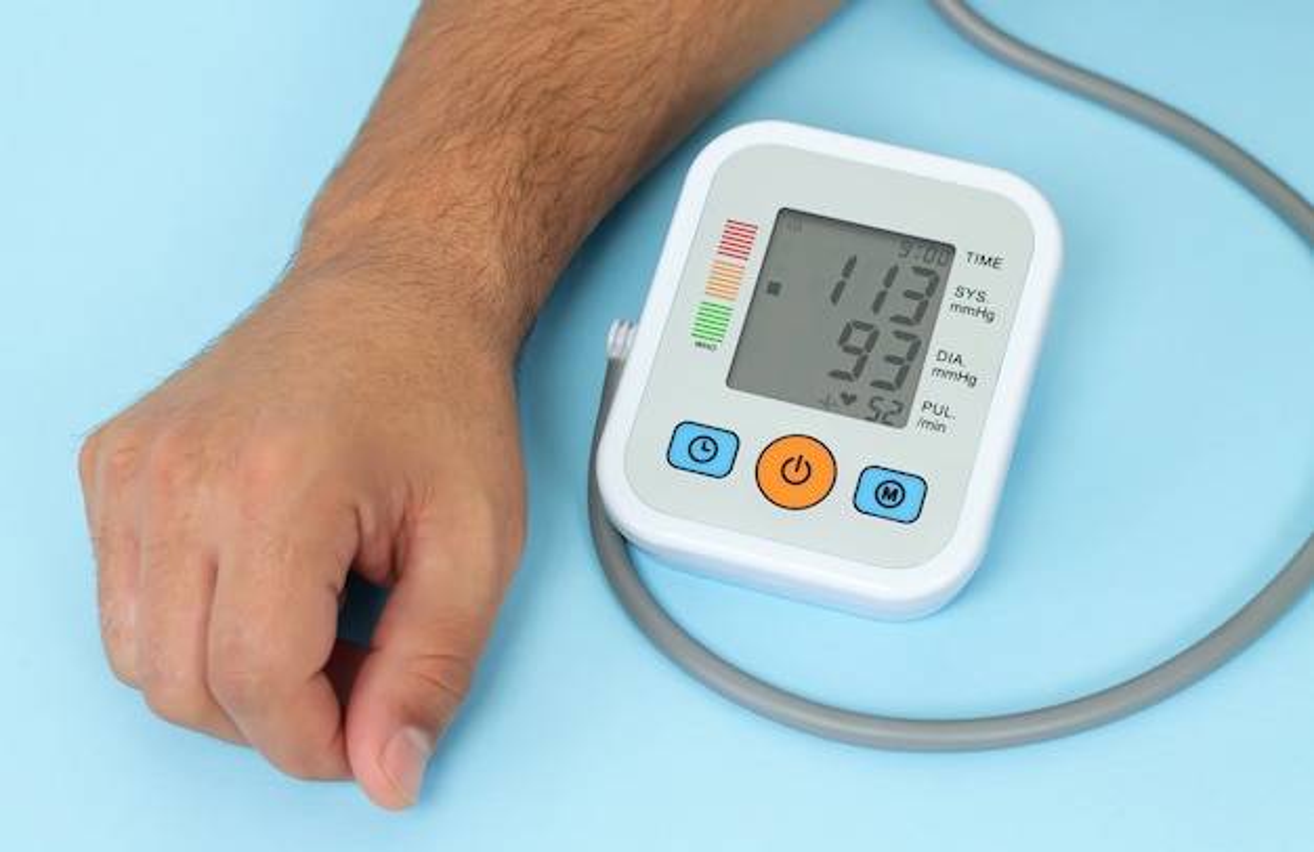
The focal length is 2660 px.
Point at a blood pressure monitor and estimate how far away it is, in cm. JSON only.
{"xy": [832, 370], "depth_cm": 70.8}
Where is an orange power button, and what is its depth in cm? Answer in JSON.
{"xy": [796, 471], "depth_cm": 69.3}
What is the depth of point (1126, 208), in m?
0.761
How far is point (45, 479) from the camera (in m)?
0.749
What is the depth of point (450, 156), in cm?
76.4
